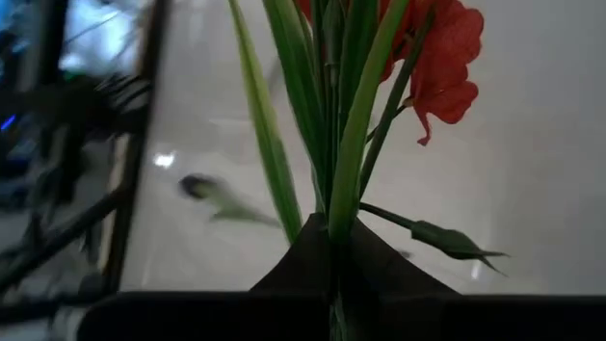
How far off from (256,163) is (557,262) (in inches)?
11.46

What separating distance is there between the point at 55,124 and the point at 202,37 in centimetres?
29.6

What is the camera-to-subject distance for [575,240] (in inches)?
6.80

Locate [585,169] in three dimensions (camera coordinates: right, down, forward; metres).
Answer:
(0.158, -0.001, 0.173)

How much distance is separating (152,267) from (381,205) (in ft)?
1.499

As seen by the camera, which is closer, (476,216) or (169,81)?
(476,216)

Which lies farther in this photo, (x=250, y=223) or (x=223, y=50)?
(x=223, y=50)

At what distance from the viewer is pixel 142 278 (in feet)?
1.873

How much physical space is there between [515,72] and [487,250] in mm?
117

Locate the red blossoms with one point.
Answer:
[446,56]

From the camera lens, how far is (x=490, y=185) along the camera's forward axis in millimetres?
204

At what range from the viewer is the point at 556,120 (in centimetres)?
18.4

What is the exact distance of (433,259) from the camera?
0.737 ft

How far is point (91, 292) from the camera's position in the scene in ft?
2.042

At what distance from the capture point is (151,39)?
641mm

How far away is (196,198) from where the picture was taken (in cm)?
43.0

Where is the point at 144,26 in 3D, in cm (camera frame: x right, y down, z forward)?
(-33.6, -30.7, 66.6)

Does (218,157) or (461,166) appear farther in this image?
(218,157)
